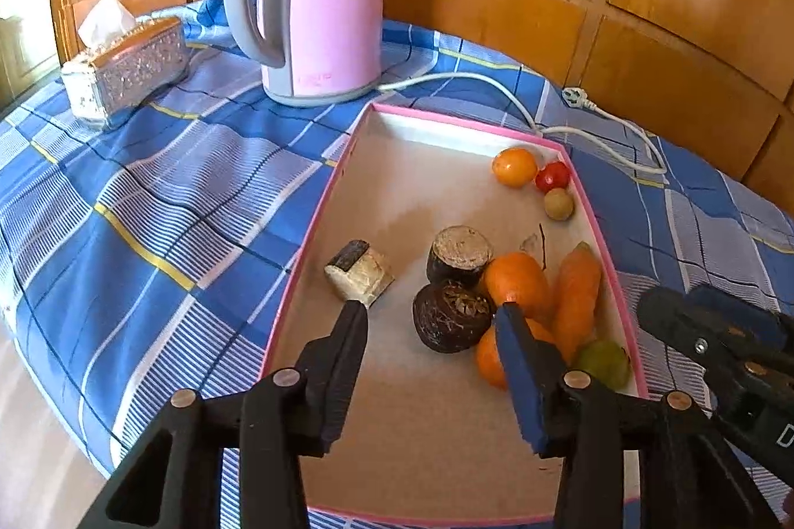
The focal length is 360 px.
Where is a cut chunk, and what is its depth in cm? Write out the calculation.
Location: (360, 273)
Edge pixels: (338, 252), (380, 295)
Size in the image = sqrt((380 - 338)^2 + (295 - 252)^2) = 60 px
True size: about 3.1 cm
Distance = focal length * true size / size in the image = 360 * 3.1 / 60 = 18.6 cm
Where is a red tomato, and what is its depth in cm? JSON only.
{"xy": [553, 176], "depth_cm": 28.6}
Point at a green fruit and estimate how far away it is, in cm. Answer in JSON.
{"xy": [603, 363], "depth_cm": 15.8}
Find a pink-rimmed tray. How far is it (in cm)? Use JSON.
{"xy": [340, 171], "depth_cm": 23.8}
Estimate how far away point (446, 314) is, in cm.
17.1
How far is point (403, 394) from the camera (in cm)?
15.9
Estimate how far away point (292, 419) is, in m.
0.064
